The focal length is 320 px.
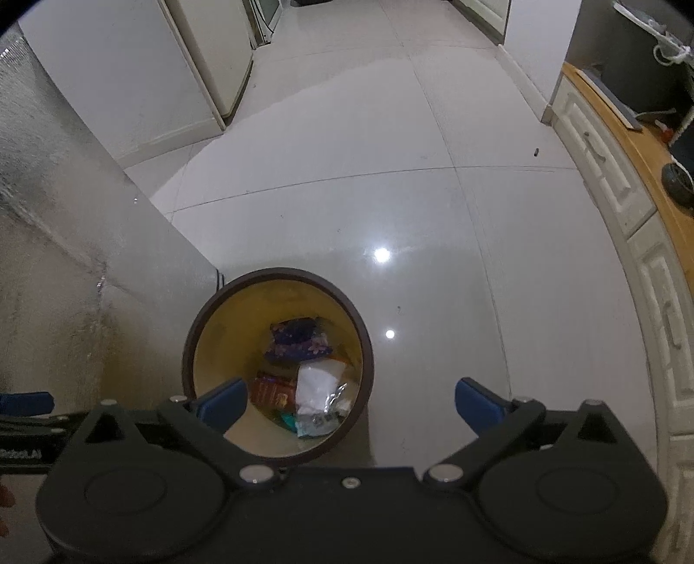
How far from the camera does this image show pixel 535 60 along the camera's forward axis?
721 millimetres

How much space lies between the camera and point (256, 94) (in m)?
0.983

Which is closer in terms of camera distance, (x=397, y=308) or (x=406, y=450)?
(x=406, y=450)

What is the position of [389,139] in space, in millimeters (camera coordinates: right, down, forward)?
(96, -450, 819)

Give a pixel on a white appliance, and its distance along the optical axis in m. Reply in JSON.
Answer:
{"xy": [213, 57], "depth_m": 0.727}

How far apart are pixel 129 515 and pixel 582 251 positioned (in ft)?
2.865

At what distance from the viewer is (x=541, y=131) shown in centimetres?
80.1

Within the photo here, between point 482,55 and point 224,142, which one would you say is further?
point 482,55

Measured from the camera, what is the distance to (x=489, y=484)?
49 mm

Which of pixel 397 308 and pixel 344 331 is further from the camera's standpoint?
pixel 397 308

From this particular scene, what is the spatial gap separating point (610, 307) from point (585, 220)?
9.70 inches

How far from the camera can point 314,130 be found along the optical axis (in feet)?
2.834

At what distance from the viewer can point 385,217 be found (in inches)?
28.67

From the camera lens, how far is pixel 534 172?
2.436ft

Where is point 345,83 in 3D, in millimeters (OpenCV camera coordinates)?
(-35, -764, 949)

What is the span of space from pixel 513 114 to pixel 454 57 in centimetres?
42.0

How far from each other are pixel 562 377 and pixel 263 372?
1.939 feet

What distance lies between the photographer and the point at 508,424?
7.3 centimetres
